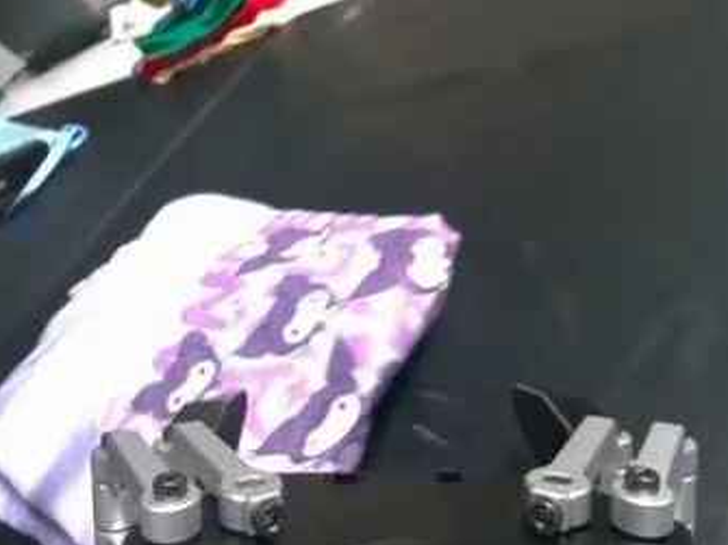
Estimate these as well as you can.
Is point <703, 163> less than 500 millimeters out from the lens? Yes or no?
Yes

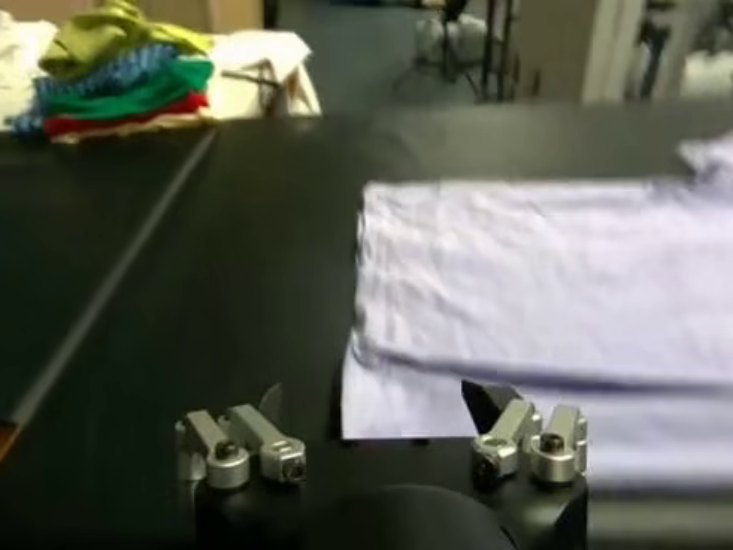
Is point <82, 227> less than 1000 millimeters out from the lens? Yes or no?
Yes

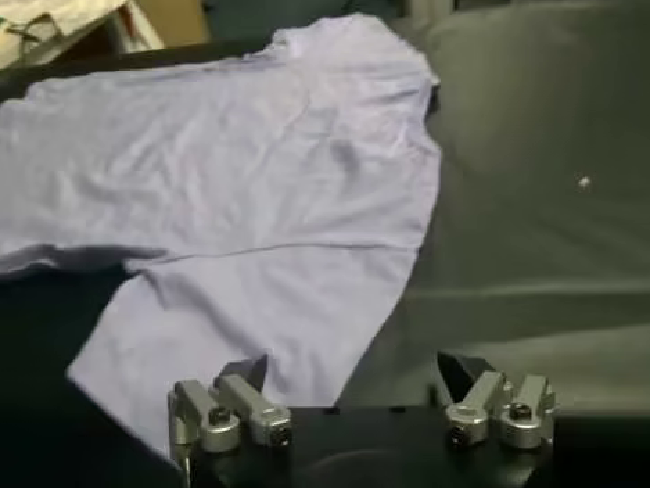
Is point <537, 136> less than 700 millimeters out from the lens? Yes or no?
Yes

